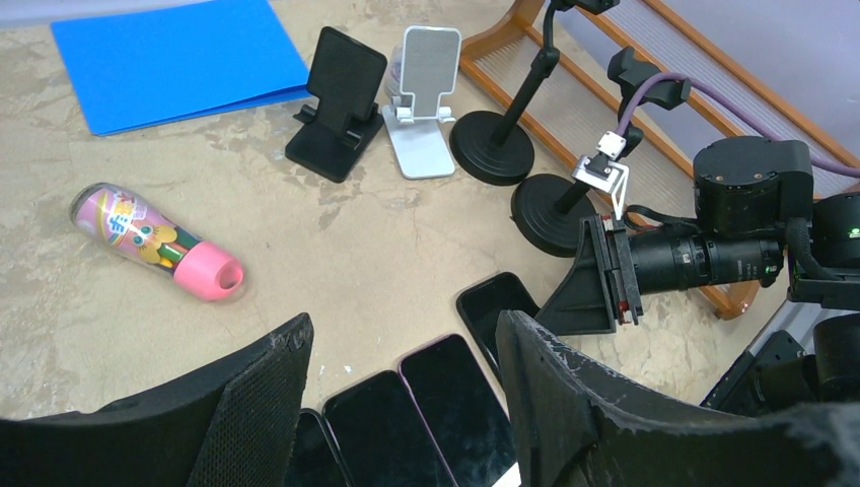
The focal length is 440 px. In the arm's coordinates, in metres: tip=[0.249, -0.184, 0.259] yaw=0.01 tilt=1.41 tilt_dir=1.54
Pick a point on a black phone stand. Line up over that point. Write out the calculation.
Black phone stand: pixel (330, 142)
Going straight down, the gripper lands at: (341, 435)
Error right in the picture ~ -0.048 m
Error up in the picture ~ 0.290 m
Picture right, in the arm's axes = (cos(yaw), sin(yaw)) = (cos(0.01), sin(0.01)) = (1.000, 0.010)
Picture up, in the arm's axes = (-sin(yaw), cos(yaw)) = (-0.010, 1.000)
Move = error right * picture right + error up * picture up = -0.048 * (1.000, 0.010) + 0.290 * (-0.010, 1.000) = (-0.051, 0.290) m
Target = tip + move = (0.249, -0.184) + (-0.051, 0.290) = (0.198, 0.106) m
Length of the move = sqrt((-0.051)**2 + 0.290**2) = 0.294 m
Lined up already (within 0.02 m)? 0.294 >= 0.02, so no
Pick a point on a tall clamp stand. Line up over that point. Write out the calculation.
Tall clamp stand: pixel (551, 205)
Going straight down, the gripper lands at: (341, 435)
Error right in the picture ~ 0.215 m
Error up in the picture ~ 0.263 m
Picture right, in the arm's axes = (cos(yaw), sin(yaw)) = (cos(0.01), sin(0.01)) = (1.000, 0.010)
Picture up, in the arm's axes = (-sin(yaw), cos(yaw)) = (-0.010, 1.000)
Move = error right * picture right + error up * picture up = 0.215 * (1.000, 0.010) + 0.263 * (-0.010, 1.000) = (0.212, 0.265) m
Target = tip + move = (0.249, -0.184) + (0.212, 0.265) = (0.461, 0.081) m
Length of the move = sqrt(0.212**2 + 0.265**2) = 0.339 m
Lined up already (within 0.02 m)? 0.339 >= 0.02, so no
